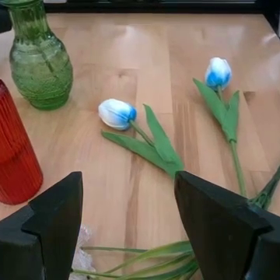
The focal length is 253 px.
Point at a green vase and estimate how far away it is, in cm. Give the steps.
Pixel: (39, 63)
Edges: (9, 57), (65, 49)
Apparent size = √((65 - 9)² + (57 - 49)²) = 57 px
Real size ≈ 6.4 cm
Distance = focal length × real size / apparent size = 253 × 6.4 / 57 = 28.4 cm
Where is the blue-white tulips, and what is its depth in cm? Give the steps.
Pixel: (117, 114)
Edges: (98, 108), (134, 119)
Apparent size = √((134 - 98)² + (119 - 108)²) = 38 px
Real size ≈ 4.6 cm
Distance = focal length × real size / apparent size = 253 × 4.6 / 38 = 30.6 cm
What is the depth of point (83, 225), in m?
0.225
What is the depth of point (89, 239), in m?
0.219
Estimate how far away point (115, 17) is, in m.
0.517
